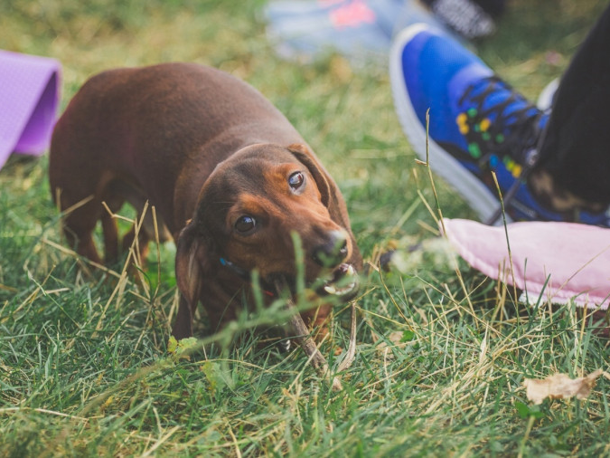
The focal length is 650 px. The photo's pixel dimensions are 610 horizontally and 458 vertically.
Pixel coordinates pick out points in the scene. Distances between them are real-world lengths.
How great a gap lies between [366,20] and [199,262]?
383 cm

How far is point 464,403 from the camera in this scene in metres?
1.94

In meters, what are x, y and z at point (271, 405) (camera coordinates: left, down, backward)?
(0.10, 0.50, -1.84)

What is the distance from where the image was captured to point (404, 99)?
12.2 ft

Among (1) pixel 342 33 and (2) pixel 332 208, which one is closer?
(2) pixel 332 208

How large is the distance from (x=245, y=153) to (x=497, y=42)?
3958mm

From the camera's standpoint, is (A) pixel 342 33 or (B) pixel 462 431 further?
(A) pixel 342 33

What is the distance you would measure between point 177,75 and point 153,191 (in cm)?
50

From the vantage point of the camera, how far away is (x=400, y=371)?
2099 mm

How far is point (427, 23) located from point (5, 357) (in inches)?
165

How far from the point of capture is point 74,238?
3.00 metres

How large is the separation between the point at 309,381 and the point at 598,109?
1.62m

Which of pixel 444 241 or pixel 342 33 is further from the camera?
pixel 342 33

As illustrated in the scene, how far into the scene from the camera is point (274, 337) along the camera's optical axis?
238 centimetres

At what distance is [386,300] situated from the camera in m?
2.53

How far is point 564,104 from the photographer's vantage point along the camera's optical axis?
2765 millimetres

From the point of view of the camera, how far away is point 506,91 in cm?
345

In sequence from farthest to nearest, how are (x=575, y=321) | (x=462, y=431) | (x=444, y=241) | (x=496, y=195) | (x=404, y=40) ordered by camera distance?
(x=404, y=40) → (x=496, y=195) → (x=444, y=241) → (x=575, y=321) → (x=462, y=431)

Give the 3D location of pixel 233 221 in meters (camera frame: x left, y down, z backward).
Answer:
(0.23, -0.02, -2.10)

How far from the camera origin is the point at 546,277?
7.65 ft

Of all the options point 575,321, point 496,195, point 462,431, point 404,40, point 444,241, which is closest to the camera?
point 462,431

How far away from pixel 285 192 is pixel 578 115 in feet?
4.56

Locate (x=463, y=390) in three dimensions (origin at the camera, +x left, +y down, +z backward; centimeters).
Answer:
(-49, 50, -200)
